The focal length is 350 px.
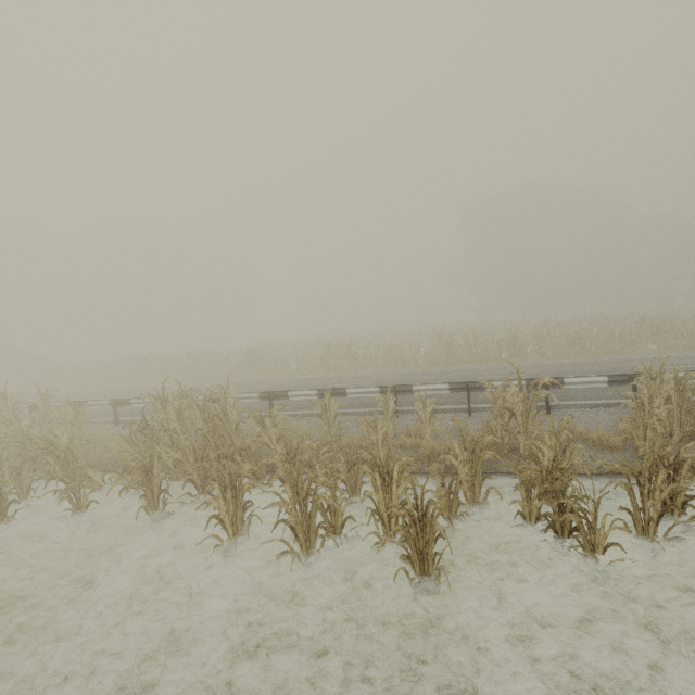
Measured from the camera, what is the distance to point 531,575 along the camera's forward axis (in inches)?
194

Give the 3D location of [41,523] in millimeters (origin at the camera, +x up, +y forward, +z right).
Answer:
(-3904, 7688, -6763)

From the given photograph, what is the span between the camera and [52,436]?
27.1ft

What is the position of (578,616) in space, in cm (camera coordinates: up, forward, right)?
(-326, 422, 280)

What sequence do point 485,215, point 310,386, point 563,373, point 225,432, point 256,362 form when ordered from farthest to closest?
point 485,215 → point 256,362 → point 310,386 → point 563,373 → point 225,432

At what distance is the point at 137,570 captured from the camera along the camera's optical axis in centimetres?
582

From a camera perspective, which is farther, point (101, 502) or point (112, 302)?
point (112, 302)

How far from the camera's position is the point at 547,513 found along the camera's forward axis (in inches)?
189

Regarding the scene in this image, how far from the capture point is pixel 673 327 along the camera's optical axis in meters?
19.8

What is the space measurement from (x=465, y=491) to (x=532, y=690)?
2.31m

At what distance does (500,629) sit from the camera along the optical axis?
4.14m

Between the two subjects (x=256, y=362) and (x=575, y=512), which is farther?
(x=256, y=362)

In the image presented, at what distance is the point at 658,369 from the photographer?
22.9ft

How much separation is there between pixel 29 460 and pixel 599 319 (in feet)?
106

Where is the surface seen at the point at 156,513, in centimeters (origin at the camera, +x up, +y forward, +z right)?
(-316, 664, -364)

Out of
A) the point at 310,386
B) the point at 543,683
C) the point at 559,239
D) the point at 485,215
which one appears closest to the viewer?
the point at 543,683

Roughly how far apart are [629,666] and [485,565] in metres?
1.81

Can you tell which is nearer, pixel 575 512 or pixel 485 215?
pixel 575 512

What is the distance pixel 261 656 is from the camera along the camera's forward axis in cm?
409
